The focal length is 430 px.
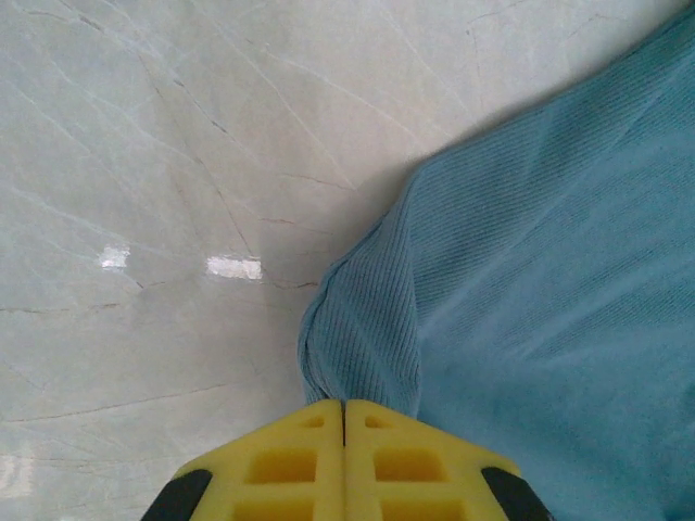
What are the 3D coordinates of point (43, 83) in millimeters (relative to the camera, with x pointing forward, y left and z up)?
(112, 79, 47)

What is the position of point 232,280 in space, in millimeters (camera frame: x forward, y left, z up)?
(154, 39, -7)

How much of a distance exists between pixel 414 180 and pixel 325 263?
0.144 feet

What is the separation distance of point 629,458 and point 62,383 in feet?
0.977

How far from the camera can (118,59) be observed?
0.369 feet

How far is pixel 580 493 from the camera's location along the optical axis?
0.244 m

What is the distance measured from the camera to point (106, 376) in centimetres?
16.3

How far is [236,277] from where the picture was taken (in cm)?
15.4

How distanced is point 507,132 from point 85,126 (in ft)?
0.432

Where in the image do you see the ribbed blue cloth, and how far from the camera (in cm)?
[369, 326], 13.5 cm

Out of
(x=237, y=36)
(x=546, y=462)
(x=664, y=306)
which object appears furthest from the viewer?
(x=546, y=462)

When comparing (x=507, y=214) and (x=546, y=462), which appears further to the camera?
(x=546, y=462)

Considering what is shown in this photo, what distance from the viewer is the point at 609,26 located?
13.7 cm

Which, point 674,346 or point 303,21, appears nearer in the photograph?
point 303,21

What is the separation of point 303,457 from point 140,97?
104mm

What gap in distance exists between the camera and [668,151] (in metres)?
0.166

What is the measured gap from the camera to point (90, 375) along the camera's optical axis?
0.161 metres

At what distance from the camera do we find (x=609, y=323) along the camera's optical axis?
0.204 m
